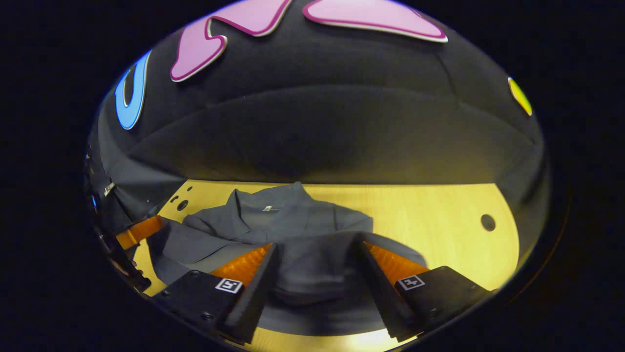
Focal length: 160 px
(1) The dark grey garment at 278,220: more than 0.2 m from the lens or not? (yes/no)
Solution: Yes.
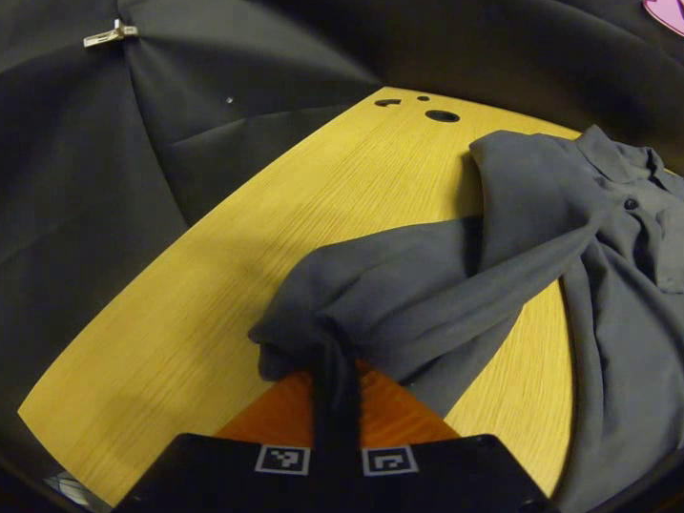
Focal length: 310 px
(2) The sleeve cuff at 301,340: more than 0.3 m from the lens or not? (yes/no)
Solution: No.
